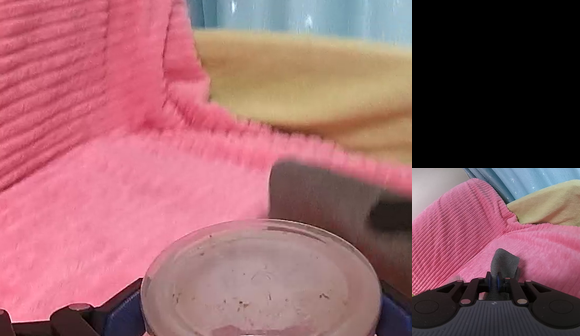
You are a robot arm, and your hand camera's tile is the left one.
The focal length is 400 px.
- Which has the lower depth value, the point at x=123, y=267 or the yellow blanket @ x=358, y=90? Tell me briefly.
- Closer: the point at x=123, y=267
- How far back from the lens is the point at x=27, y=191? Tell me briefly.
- The depth is 0.368 metres.
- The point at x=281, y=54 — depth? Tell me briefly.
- The depth is 0.470 metres.
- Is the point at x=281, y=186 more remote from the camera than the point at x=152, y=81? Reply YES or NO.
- NO.
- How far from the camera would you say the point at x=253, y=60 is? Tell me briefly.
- 0.493 metres from the camera.
